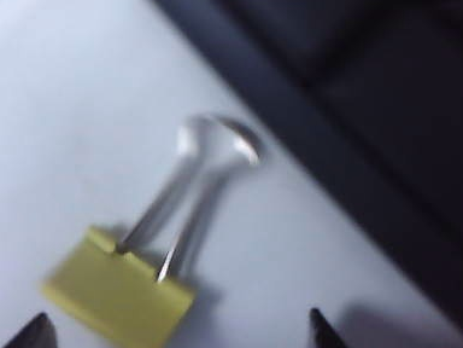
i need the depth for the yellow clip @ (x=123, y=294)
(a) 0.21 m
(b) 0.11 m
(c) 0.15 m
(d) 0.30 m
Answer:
b
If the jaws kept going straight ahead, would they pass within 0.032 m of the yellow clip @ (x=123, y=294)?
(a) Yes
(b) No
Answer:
a
